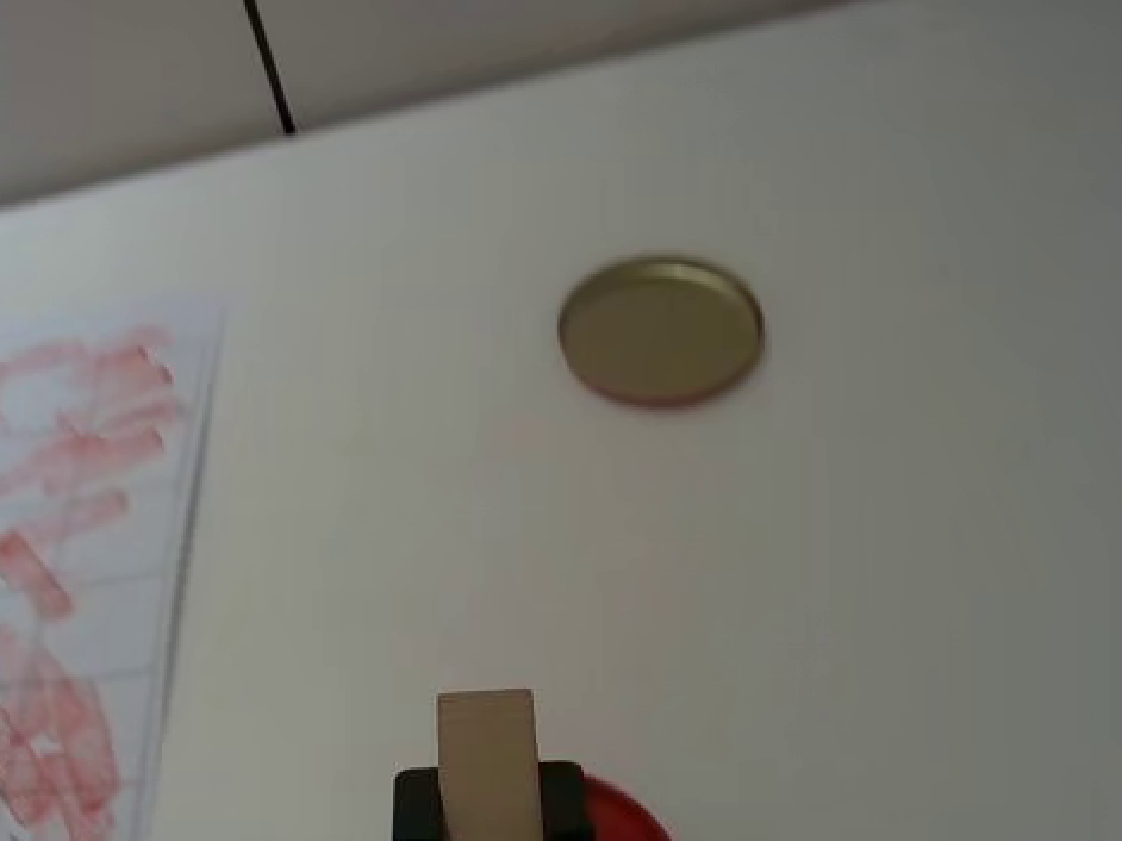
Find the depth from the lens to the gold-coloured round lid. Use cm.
30.3 cm
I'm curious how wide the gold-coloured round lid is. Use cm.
6.4 cm
